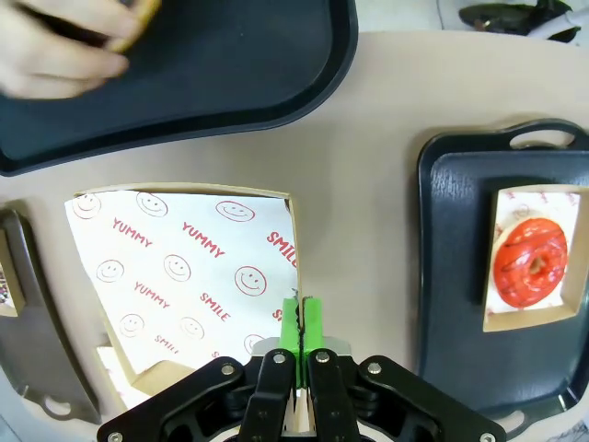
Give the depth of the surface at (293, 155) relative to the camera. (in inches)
11.8
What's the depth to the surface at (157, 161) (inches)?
12.4
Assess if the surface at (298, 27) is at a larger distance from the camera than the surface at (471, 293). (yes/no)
no
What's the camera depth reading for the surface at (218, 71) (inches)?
10.8
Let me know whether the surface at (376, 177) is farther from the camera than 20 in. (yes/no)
no
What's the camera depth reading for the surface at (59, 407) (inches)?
18.3
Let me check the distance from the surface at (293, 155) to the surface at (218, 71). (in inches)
4.1
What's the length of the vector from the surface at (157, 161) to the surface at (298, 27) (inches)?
7.4
